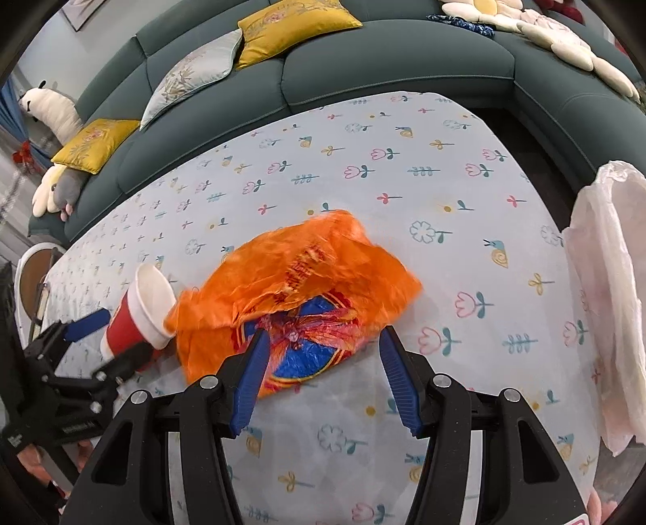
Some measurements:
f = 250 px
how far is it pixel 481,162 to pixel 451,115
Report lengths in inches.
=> 3.0
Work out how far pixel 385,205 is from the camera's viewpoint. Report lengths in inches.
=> 6.5
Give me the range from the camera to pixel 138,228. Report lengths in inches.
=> 10.5
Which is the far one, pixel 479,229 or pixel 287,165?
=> pixel 287,165
